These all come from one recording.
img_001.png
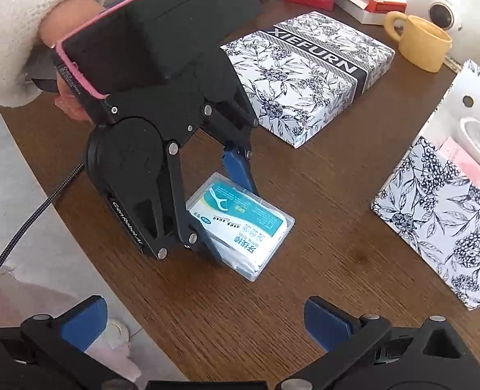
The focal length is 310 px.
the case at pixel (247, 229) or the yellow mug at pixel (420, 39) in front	case
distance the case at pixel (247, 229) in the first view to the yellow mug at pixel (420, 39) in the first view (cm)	50.5
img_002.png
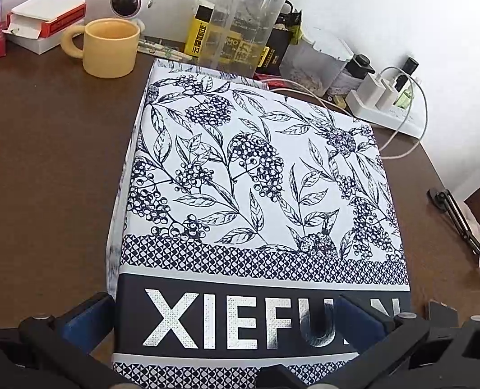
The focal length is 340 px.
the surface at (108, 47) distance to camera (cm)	45.4
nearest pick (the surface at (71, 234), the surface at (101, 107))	surface at (71, 234)
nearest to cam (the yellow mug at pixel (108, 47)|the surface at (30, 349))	surface at (30, 349)
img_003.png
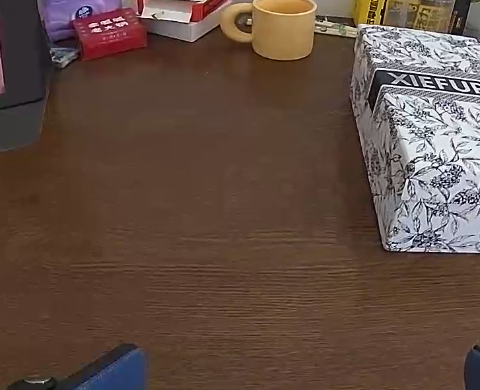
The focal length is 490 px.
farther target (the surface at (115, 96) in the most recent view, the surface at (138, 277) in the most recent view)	surface at (115, 96) in the most recent view
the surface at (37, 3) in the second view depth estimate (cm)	47.7
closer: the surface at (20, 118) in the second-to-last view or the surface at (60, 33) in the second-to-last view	surface at (20, 118) in the second-to-last view
